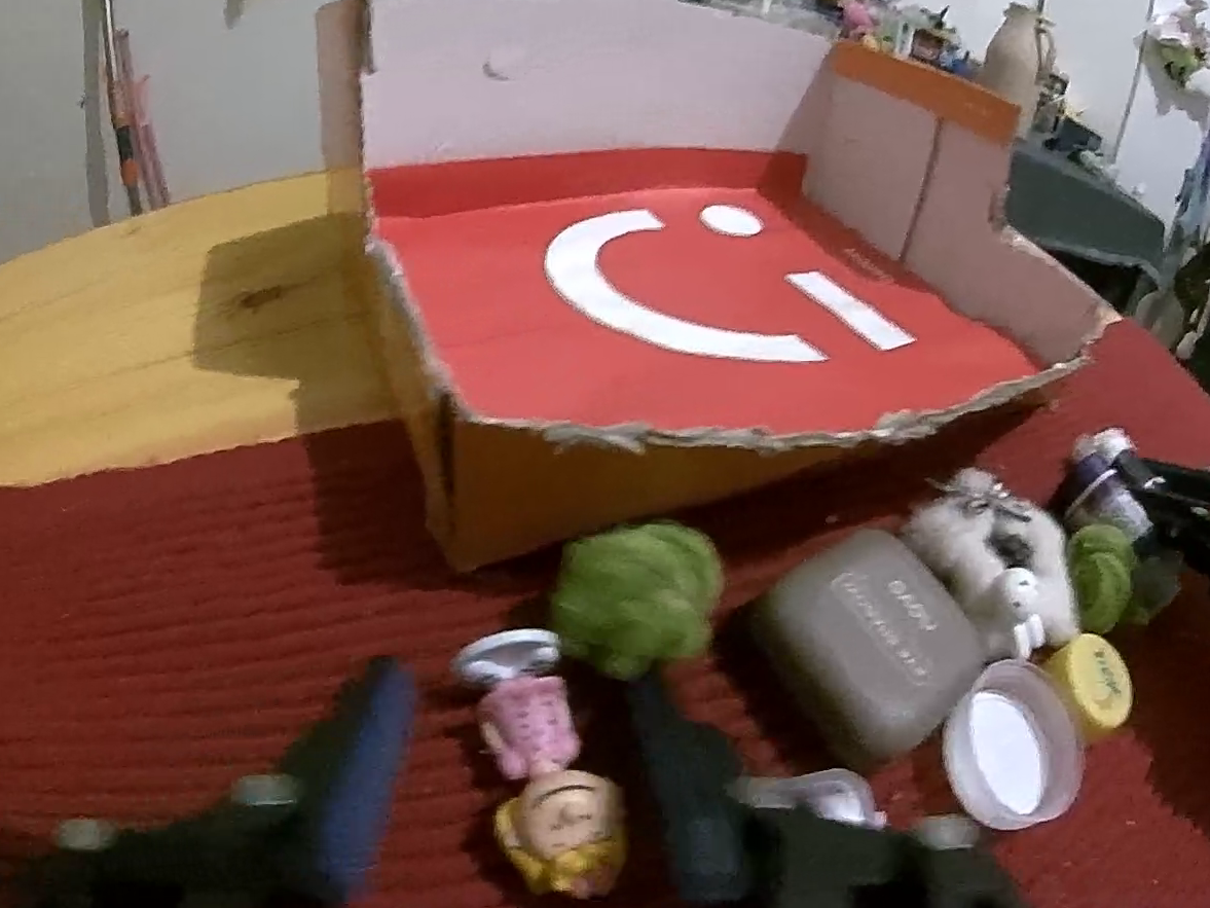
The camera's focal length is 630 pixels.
Seen from the camera, which is farther off, the red ribbed cloth or the torn cardboard box?
The torn cardboard box
Tell me how wide the green pompon @ <635, 595> is. (Unit: cm)
3.6 centimeters
